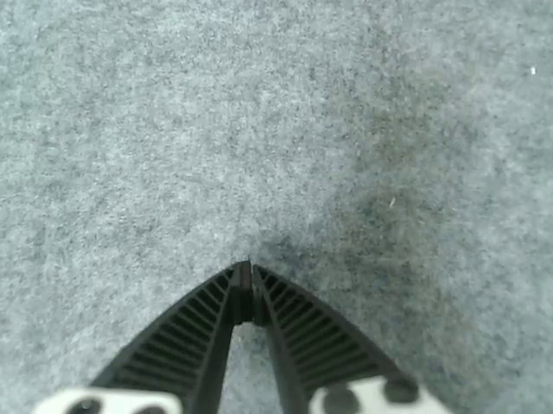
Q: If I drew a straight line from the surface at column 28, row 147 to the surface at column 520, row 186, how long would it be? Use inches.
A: ~8.1 inches
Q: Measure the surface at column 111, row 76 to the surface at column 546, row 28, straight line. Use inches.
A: ~7.8 inches
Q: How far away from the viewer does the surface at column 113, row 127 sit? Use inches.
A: ~6.7 inches
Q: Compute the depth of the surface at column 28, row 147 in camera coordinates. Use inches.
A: ~6.6 inches
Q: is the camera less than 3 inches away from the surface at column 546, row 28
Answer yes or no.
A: No
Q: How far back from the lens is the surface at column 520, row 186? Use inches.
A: ~6.2 inches
